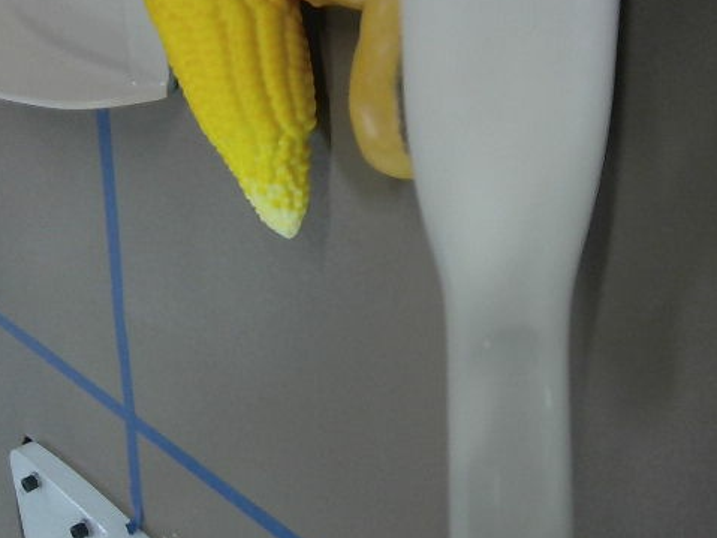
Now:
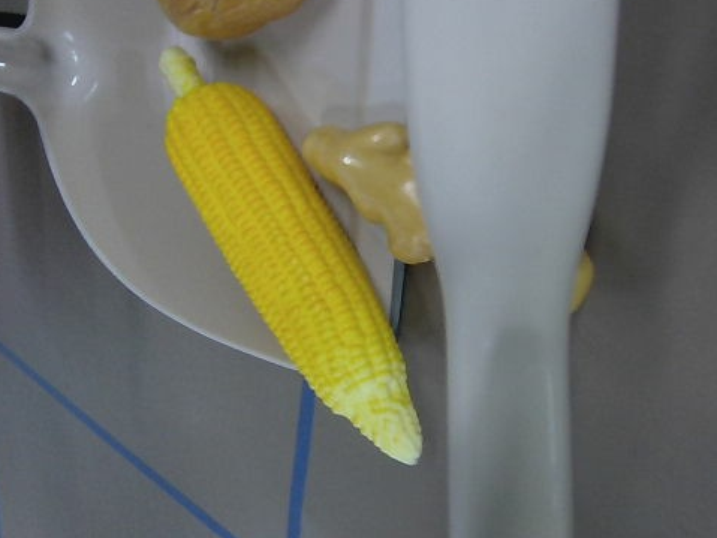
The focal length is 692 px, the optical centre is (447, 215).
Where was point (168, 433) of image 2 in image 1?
[10, 280]
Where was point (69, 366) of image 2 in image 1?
out of view
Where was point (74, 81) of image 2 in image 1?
out of view
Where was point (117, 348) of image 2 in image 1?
out of view
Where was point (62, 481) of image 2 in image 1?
out of view
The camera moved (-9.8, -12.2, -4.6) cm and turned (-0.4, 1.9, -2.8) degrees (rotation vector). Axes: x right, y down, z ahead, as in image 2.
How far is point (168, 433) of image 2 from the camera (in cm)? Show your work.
Same point in image 1: (10, 280)
Lens distortion: small
With the camera's turn undone = (10, 280) rotated by (0.4, -1.9, 2.8) degrees = (-25, 254)
Parallax in x = -25 - 168 = -193 px
Pixels from centre = -25 - 447 = -472 px
Depth = (focal length × move right - pixels from centre × move ahead) / parallax = (692 × (-9.8) - (-472) × (-4.6)) / (-193) = (-6781.6 - 2171.2) / (-193) = -8952.8 / (-193) = 46.4 cm
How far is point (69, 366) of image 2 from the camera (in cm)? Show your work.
Same point in image 1: out of view, so can't triangulate
Depth ≈ 52.0 cm
